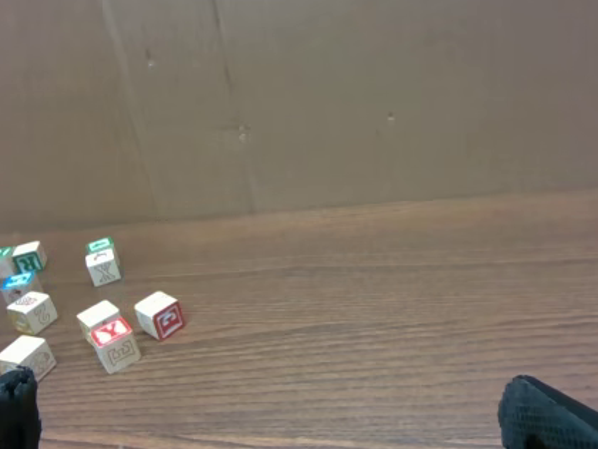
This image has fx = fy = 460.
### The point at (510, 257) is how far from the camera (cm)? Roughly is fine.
~46 centimetres

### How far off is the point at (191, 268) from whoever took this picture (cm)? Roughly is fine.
~53 centimetres

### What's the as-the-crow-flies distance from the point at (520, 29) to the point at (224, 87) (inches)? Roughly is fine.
~14 inches

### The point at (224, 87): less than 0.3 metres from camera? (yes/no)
no

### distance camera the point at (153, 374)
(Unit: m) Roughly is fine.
~0.38 metres

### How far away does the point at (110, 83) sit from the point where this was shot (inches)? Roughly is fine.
~24 inches

